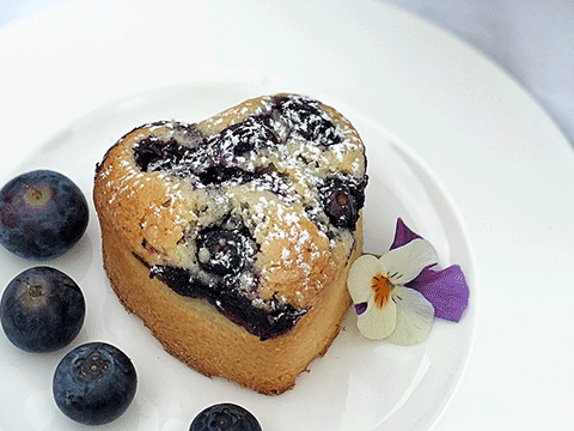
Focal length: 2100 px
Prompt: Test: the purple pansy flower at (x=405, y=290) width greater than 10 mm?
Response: Yes.

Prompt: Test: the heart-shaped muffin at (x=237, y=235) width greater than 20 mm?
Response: Yes.

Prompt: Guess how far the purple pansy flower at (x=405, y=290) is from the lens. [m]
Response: 0.403 m.

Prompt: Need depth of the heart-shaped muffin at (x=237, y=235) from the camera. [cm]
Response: 38.1 cm.

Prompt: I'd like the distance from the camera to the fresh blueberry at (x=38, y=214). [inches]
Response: 16.0 in.

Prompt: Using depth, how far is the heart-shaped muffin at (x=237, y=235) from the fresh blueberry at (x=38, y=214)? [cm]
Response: 4.7 cm.

